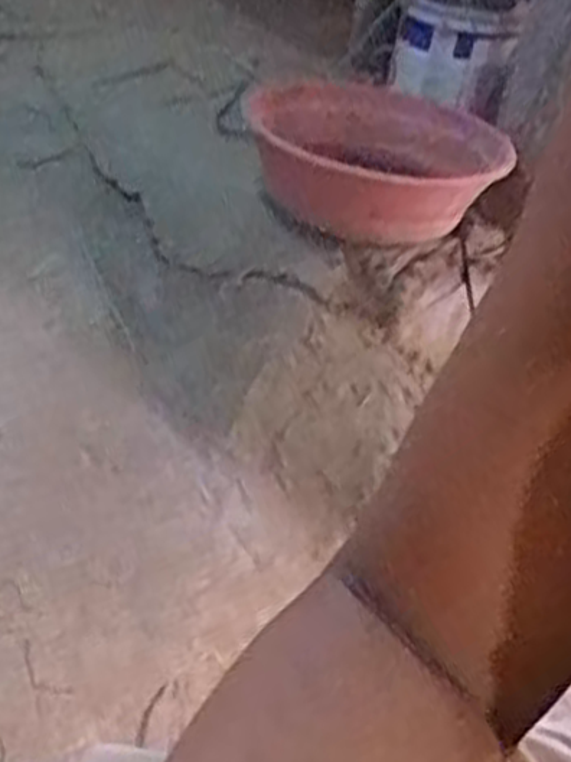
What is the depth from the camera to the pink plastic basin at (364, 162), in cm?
136.9
